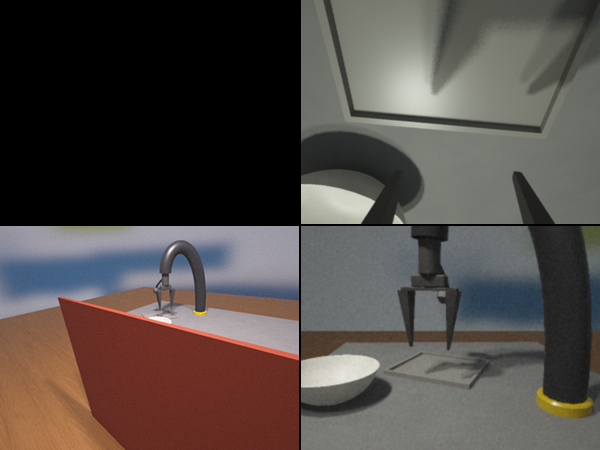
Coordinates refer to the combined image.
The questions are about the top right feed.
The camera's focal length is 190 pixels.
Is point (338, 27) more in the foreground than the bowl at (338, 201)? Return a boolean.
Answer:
true
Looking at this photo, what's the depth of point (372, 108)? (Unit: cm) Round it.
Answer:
roughly 19 cm
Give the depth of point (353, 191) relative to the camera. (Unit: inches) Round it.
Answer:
roughly 7 in
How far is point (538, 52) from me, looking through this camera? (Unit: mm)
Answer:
roughly 156 mm
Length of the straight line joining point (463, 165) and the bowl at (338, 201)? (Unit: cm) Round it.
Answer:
roughly 20 cm
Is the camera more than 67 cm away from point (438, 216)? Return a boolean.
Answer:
false
